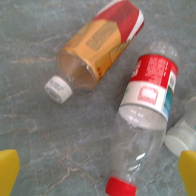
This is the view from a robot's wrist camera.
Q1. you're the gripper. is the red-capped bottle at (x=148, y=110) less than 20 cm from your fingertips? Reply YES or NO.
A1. YES

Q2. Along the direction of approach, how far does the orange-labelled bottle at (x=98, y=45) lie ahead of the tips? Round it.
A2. 13 cm or so.

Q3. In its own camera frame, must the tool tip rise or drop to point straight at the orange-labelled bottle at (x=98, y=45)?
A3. The gripper should go up.

